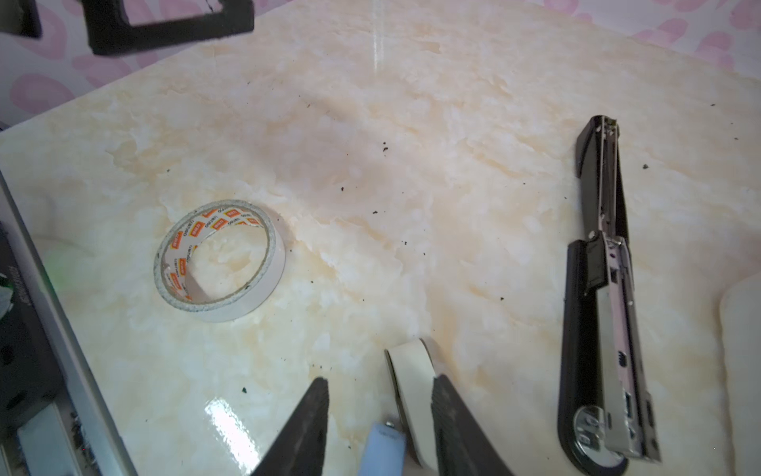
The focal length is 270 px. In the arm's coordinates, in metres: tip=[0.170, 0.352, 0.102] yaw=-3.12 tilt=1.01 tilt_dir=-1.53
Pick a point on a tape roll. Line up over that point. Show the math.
Tape roll: pixel (223, 214)
Spot straight below the gripper: (379, 399)
Gap right in the picture: about -0.134 m
Gap up in the picture: about 0.131 m
Picture right, in the arm's axes = (cos(yaw), sin(yaw)) = (cos(-3.12), sin(-3.12)) = (-1.000, -0.022)
Picture up, in the arm's axes = (-sin(yaw), cos(yaw)) = (0.022, -1.000)
Move = gap right * picture right + gap up * picture up = -0.134 * (-1.000, -0.022) + 0.131 * (0.022, -1.000) = (0.137, -0.128) m
New position = tip + move = (0.170, 0.352) + (0.137, -0.128) = (0.307, 0.224) m
Length of the move = sqrt(0.137^2 + (-0.128)^2) = 0.187 m
Lined up before the move (within 0.02 m)? 0.187 >= 0.02, so no
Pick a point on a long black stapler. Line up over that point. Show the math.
Long black stapler: pixel (606, 422)
Spot straight below the gripper: (379, 399)
Gap right in the picture: about 0.129 m
Gap up in the picture: about -0.012 m
Picture right, in the arm's axes = (cos(yaw), sin(yaw)) = (cos(-3.12), sin(-3.12)) = (-1.000, -0.022)
Picture up, in the arm's axes = (-sin(yaw), cos(yaw)) = (0.022, -1.000)
Move = gap right * picture right + gap up * picture up = 0.129 * (-1.000, -0.022) + (-0.012) * (0.022, -1.000) = (-0.129, 0.009) m
New position = tip + move = (0.170, 0.352) + (-0.129, 0.009) = (0.041, 0.361) m
Length of the move = sqrt((-0.129)^2 + 0.009^2) = 0.129 m
Lined up before the move (within 0.02 m)? 0.129 >= 0.02, so no
